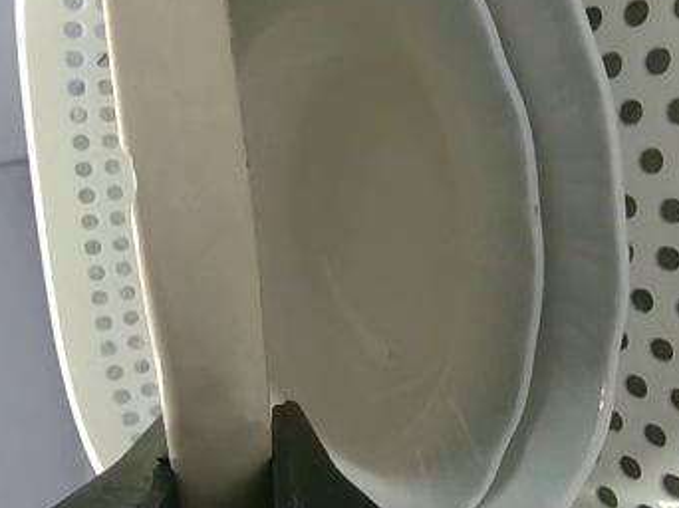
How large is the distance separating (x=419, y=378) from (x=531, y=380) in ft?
0.160

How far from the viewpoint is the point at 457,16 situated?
0.531 ft

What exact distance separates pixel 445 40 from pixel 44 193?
228 millimetres

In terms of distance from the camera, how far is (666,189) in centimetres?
18.1

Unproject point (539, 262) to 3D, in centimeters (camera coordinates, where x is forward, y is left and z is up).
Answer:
(15.4, -3.8, -0.2)

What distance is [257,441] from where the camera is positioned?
108mm

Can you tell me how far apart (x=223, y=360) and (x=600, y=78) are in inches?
3.24

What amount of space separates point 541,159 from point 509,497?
0.245 feet

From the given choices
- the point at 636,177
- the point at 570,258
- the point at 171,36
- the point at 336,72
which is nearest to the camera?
the point at 171,36

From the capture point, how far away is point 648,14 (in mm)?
179

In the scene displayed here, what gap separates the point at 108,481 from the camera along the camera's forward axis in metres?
0.096

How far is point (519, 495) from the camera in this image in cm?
17.0

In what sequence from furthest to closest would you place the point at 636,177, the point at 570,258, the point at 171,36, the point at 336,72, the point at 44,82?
1. the point at 44,82
2. the point at 336,72
3. the point at 636,177
4. the point at 570,258
5. the point at 171,36

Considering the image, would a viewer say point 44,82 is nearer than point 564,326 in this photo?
No

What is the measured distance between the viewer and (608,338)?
14.5 cm

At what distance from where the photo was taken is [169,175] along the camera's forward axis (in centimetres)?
9.6

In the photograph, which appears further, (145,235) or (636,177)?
(636,177)

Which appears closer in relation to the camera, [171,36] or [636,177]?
[171,36]

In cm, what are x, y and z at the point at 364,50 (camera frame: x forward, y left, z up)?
(19.9, -0.6, 5.0)

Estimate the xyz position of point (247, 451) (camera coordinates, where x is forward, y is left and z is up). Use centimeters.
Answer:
(10.8, 1.3, -2.8)

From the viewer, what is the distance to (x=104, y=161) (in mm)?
342

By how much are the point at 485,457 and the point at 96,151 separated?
23.5 cm

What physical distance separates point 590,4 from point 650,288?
0.219ft
